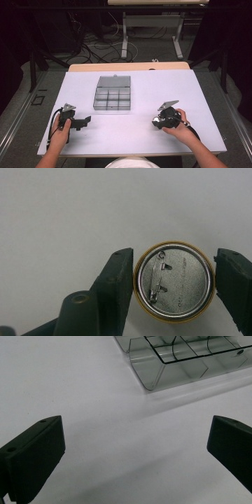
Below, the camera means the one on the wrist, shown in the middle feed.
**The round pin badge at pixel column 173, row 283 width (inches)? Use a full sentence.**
To fit around the round pin badge at pixel column 173, row 283, the fingers should spread 1.5 in.

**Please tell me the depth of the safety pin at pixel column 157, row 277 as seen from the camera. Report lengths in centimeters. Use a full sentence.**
The range from the camera to the safety pin at pixel column 157, row 277 is 9.8 cm.

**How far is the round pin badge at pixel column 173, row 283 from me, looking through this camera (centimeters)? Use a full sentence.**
In this image, the depth of the round pin badge at pixel column 173, row 283 is roughly 9.7 cm.

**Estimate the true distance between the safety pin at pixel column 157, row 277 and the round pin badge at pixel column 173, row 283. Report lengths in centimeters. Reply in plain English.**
Straight-line distance, the safety pin at pixel column 157, row 277 to the round pin badge at pixel column 173, row 283: 0.8 cm.

